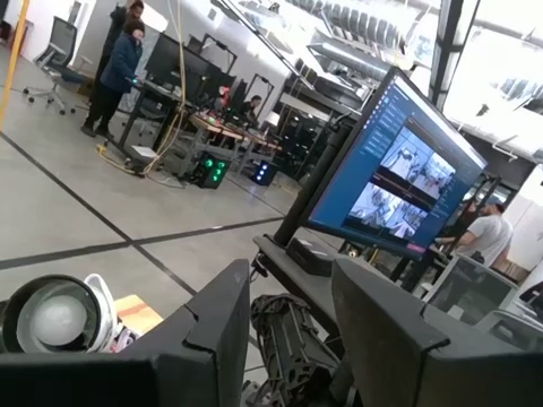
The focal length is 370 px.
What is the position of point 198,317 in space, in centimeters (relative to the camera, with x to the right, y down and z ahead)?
(-1.4, 2.2, 6.9)

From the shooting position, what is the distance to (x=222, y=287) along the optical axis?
0.08 meters

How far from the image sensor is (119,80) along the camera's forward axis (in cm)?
410.4

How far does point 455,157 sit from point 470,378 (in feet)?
3.95

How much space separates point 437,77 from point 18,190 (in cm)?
328.7

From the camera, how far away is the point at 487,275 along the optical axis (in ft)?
8.17

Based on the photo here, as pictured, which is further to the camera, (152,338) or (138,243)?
(138,243)

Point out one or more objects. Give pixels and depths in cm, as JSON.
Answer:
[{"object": "monitor", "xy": [395, 170], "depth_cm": 97.4}]

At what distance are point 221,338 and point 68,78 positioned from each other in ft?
18.34

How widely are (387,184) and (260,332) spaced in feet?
1.81

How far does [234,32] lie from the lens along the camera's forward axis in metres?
5.18

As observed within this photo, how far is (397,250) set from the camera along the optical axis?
48.14 inches

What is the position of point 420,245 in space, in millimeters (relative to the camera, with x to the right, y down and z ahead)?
(516, 148, 1295)

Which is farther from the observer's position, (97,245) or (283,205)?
(283,205)

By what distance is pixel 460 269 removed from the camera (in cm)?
260.5

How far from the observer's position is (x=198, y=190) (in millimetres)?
4622

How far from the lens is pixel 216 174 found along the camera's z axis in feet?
15.95

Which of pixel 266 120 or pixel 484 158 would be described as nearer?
pixel 484 158
